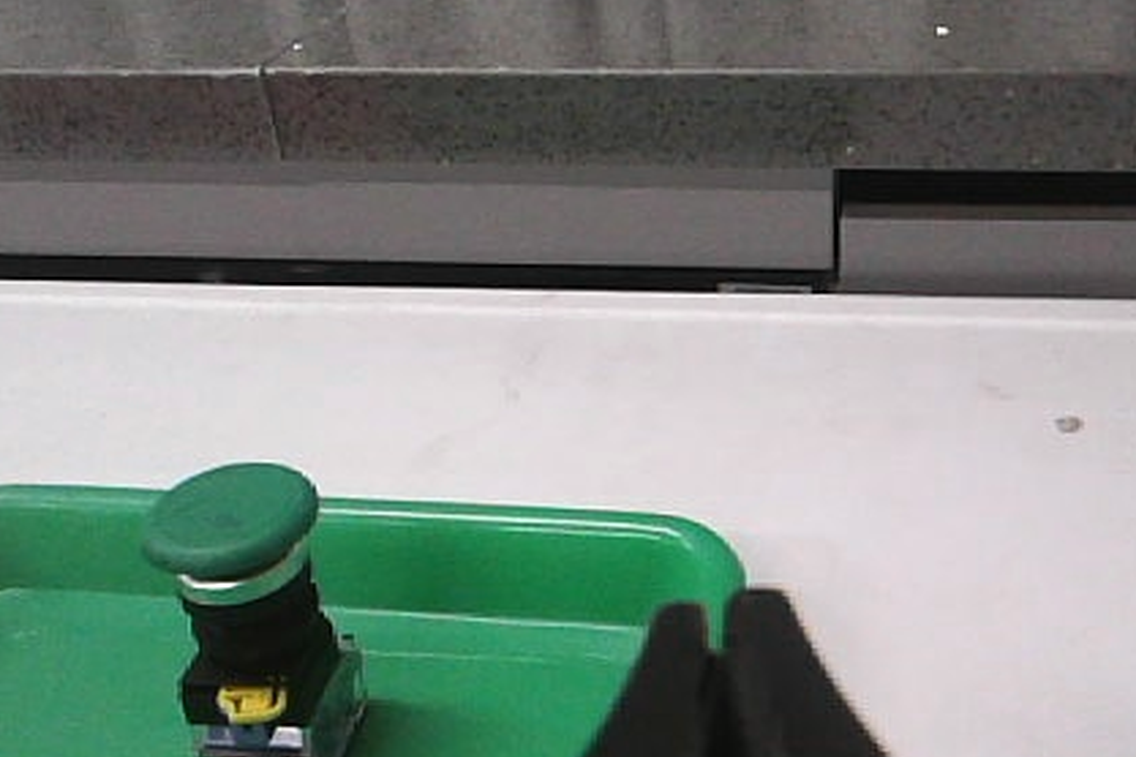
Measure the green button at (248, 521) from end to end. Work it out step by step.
Actual size ≈ 3.6 cm
Opposite edges: (148, 521), (311, 521)
Size in pixels = 311 − 148 = 163 px
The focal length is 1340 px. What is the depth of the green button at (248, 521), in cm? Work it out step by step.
Distance from the camera = focal length × actual size / size in pixels = 1340 × 3.6 / 163 = 29.6 cm
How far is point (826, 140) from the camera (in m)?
0.51
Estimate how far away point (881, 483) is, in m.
0.44
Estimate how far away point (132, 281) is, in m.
0.60
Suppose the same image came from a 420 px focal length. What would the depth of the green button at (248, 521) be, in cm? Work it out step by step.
Distance from the camera = focal length × actual size / size in pixels = 420 × 3.6 / 163 = 9.3 cm
